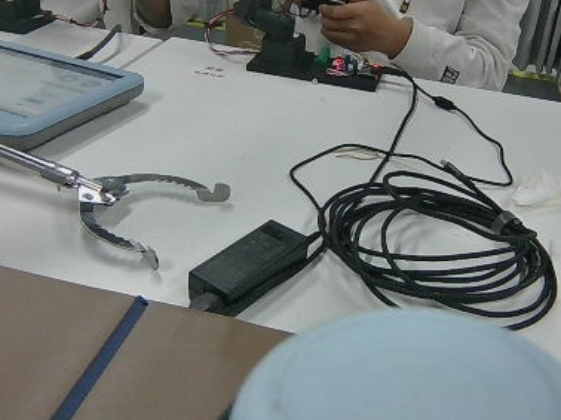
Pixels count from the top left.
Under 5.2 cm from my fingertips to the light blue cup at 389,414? yes
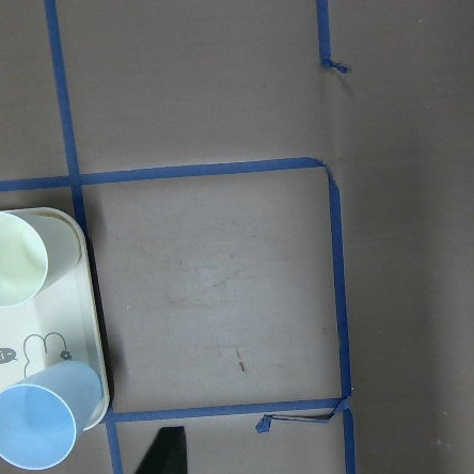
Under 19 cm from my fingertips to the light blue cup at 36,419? no
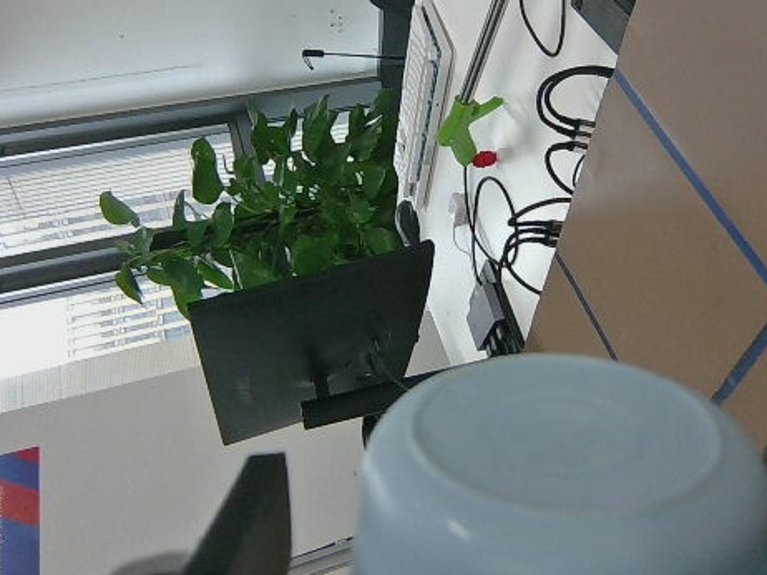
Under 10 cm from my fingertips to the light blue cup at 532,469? yes
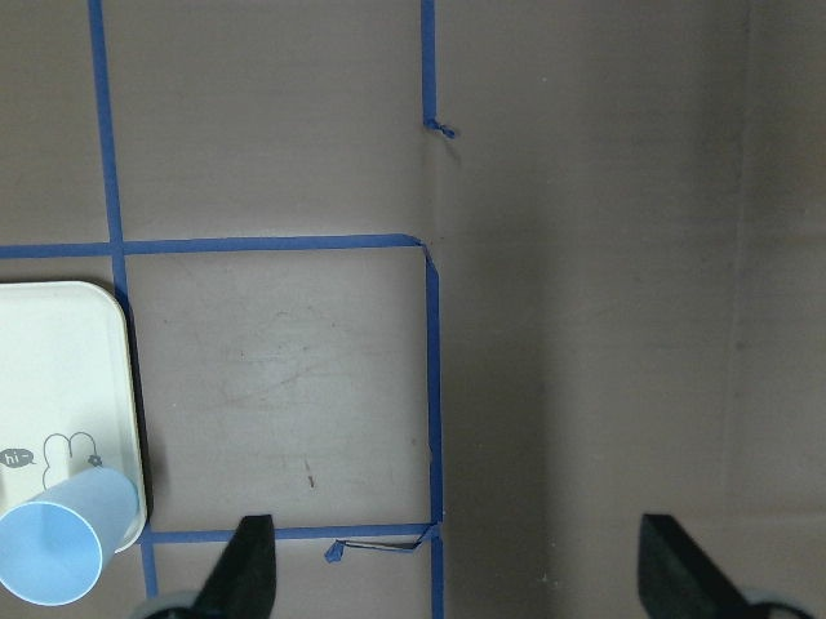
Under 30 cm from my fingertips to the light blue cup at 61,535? no
